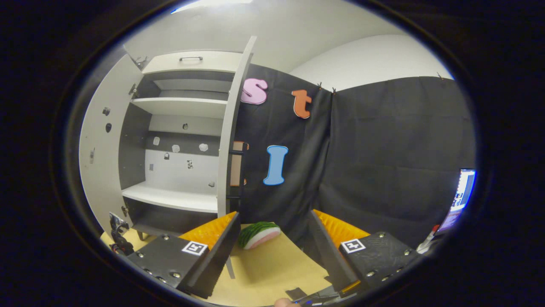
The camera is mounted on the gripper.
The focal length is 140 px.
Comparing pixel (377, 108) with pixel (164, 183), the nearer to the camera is pixel (164, 183).
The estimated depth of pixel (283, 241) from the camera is 801 mm.
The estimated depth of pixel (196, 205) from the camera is 478 mm.
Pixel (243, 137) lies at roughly 827 mm from the camera.
